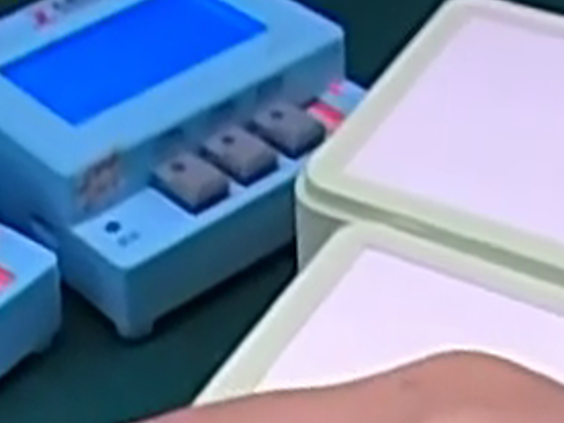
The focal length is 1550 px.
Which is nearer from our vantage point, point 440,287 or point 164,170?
point 440,287

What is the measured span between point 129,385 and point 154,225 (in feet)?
0.14

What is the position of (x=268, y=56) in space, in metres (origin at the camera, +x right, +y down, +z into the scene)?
(-0.004, -0.044, 0.443)

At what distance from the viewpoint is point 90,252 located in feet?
1.31

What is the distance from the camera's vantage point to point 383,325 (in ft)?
1.18

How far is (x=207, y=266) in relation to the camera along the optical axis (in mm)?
409

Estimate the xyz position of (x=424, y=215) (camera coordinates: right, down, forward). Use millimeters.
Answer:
(33, 1, 367)

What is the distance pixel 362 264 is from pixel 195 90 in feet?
0.30

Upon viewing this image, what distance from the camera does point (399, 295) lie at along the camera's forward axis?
35.9 centimetres

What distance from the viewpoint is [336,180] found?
377 mm

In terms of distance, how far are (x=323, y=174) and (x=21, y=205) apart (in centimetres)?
8.7

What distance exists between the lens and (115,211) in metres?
0.41

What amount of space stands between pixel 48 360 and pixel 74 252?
0.03 m

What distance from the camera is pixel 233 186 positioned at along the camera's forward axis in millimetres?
411

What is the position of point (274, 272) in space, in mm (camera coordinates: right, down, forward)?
(-2, 17, 425)

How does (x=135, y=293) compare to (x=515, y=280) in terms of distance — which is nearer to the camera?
(x=515, y=280)

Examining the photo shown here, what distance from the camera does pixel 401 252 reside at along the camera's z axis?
0.36 meters

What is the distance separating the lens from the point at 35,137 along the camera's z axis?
16.06 inches

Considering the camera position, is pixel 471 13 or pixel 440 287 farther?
pixel 471 13

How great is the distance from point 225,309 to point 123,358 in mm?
31
